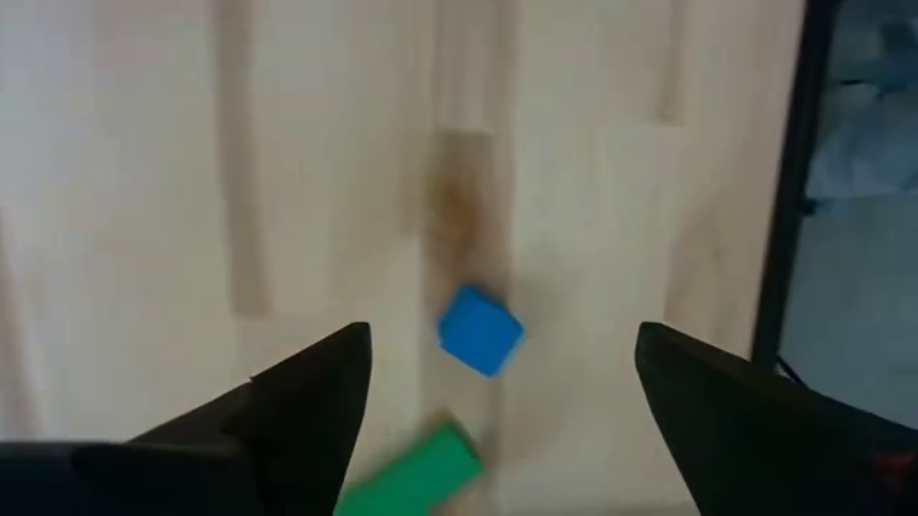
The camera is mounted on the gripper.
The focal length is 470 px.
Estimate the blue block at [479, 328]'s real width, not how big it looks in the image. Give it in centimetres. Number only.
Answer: 3.6
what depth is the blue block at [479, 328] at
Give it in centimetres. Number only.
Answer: 22.1
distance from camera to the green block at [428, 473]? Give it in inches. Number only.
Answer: 9.7
